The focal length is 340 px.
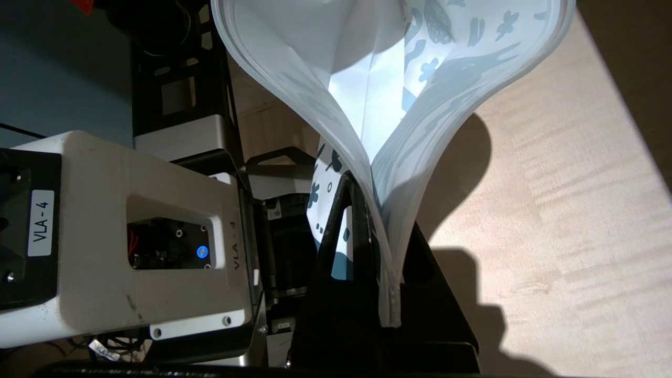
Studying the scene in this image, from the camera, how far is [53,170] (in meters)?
0.21

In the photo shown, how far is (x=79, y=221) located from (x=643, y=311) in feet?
1.24

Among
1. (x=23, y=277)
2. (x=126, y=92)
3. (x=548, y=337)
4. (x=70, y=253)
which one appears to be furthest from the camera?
(x=126, y=92)

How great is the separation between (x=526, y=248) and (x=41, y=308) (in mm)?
319

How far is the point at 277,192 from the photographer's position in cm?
90.9

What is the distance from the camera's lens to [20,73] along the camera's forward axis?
860 millimetres

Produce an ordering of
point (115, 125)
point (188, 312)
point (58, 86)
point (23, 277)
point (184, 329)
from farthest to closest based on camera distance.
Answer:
1. point (115, 125)
2. point (58, 86)
3. point (184, 329)
4. point (188, 312)
5. point (23, 277)

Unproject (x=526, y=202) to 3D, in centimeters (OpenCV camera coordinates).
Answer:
(14.1, 1.0, 25.2)

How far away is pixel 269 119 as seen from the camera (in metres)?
1.29

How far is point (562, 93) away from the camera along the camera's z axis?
10.28 inches

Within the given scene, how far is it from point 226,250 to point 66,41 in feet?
2.82

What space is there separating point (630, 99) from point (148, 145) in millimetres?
551

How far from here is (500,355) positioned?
0.775ft

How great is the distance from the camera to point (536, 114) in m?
0.26

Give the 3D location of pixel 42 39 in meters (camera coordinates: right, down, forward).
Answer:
(-0.725, -0.364, 0.816)

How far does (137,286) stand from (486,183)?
28.2 cm

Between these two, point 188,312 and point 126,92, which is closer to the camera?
point 188,312

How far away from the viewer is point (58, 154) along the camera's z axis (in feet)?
0.72

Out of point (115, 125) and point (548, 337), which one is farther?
point (115, 125)

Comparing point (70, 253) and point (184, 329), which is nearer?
point (70, 253)

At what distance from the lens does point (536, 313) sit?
0.773 feet

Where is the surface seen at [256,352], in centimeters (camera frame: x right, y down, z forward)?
(-10.2, 20.3, 41.4)
